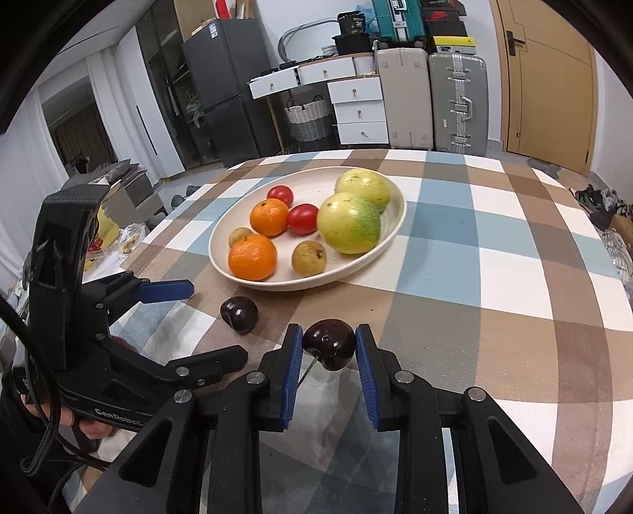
**Question:** Thinking about the green-yellow fruit at (348,220), would the plate at (311,186) need to go farther away from the camera or closer to the camera to end up in the same spot?
**Answer:** closer

**Question:** what move in the camera's directions, left/right, up/down and forward/back, gets the red tomato at (302,216) to where the plate at (311,186) is? (in centimetres)
**Answer:** right 0.2 cm, up 6.0 cm, forward 8.0 cm

**Question:** Is the green-yellow fruit at (348,220) wider than a width of 3.8 cm? Yes or no?
**Answer:** yes

